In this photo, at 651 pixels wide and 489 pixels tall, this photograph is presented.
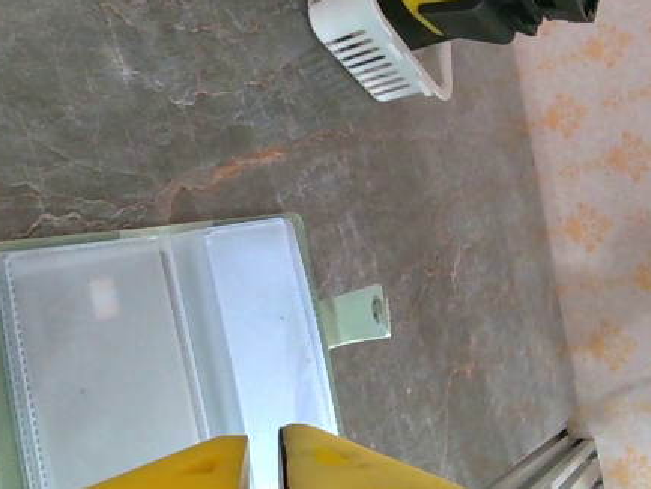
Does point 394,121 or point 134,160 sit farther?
point 394,121

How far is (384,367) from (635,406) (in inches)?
20.43

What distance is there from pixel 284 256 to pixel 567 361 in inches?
21.20

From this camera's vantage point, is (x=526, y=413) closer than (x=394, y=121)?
No

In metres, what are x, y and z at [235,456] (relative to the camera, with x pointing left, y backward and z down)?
(0.012, -0.079, 0.029)

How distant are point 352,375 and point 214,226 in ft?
0.380

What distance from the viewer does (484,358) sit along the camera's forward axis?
448 mm

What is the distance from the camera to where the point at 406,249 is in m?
0.364

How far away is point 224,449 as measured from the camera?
0.082 metres

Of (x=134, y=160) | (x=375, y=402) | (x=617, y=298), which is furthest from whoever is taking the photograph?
(x=617, y=298)

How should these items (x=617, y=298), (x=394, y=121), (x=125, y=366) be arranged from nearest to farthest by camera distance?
1. (x=125, y=366)
2. (x=394, y=121)
3. (x=617, y=298)

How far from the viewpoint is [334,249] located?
0.952 feet

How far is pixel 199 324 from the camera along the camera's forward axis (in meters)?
0.185

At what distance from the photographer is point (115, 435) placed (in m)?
0.151

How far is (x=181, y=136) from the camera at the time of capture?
8.28 inches

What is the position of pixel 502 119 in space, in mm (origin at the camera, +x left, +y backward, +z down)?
(-182, -634, -130)

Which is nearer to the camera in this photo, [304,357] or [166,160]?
[166,160]

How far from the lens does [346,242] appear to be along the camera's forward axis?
30.2cm

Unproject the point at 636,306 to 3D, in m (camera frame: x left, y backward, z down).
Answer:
(-0.352, -0.714, 0.070)

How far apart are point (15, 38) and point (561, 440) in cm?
59.6

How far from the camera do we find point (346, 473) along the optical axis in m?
0.075

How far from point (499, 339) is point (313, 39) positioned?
291mm

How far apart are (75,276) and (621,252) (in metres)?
0.706
